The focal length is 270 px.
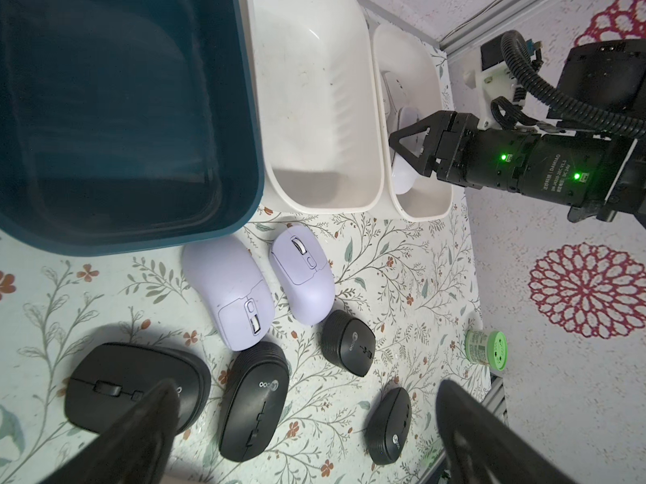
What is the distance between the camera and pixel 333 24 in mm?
332

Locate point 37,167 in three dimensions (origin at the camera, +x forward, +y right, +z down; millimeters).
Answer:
(185, -205, -50)

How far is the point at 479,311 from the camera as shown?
0.630 meters

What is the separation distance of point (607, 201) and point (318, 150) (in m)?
0.274

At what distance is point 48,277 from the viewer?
7.23 inches

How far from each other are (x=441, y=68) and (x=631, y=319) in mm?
575

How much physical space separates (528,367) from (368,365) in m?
0.510

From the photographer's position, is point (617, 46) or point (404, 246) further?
point (404, 246)

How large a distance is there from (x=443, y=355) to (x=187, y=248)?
1.579 ft

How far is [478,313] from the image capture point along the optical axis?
0.625 m

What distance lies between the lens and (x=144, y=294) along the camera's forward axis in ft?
0.723

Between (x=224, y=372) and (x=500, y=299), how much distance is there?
652 mm

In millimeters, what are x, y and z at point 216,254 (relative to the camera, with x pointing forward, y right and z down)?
(234, -94, 10)

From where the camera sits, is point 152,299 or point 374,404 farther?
point 374,404

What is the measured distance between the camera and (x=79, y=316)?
0.193 m

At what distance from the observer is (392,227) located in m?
0.446

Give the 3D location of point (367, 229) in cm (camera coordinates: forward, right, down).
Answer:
(40.7, 6.4, -1.8)

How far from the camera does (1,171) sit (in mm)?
156

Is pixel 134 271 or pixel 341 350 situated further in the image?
pixel 341 350

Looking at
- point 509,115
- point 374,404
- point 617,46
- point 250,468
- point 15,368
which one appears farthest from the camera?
point 374,404

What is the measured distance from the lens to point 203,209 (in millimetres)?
252

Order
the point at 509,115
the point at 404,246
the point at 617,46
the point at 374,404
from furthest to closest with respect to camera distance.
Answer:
the point at 404,246
the point at 374,404
the point at 509,115
the point at 617,46

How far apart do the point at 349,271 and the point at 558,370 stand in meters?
0.560
